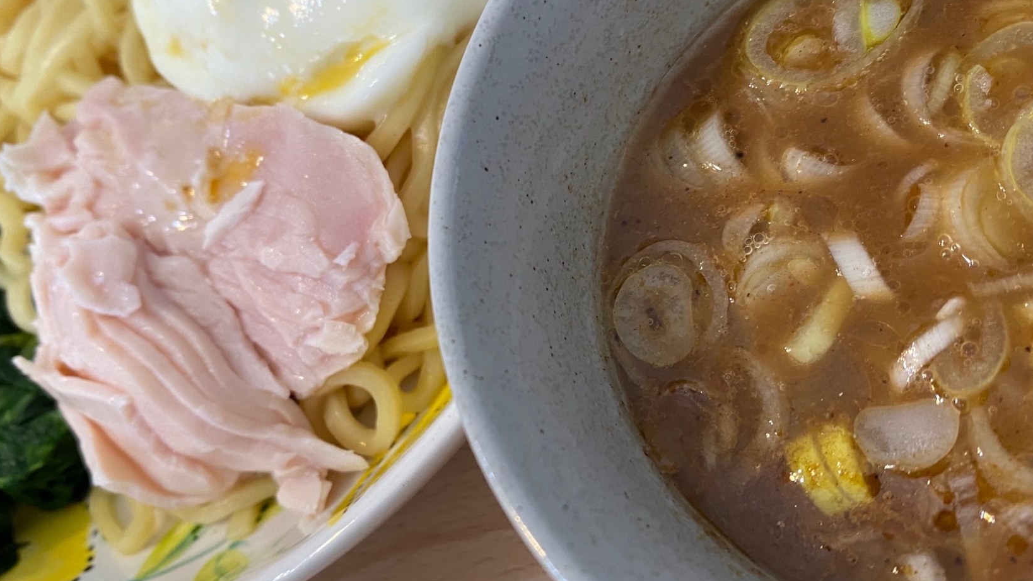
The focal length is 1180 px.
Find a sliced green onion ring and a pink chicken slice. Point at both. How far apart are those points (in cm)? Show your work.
Sliced green onion ring: at (832, 19), depth ≈ 14.0 cm
Pink chicken slice: at (200, 284), depth ≈ 18.6 cm
Gap across the image ≈ 9.4 cm
Depth gap = 18.6 − 14.0 = 4.6 cm
Straight-line distance = √(gap across the image² + depth gap²) = √(9.4² + 4.6²) = 10.5 cm
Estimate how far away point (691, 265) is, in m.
0.135
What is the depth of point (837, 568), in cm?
12.4
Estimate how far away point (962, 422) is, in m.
0.126
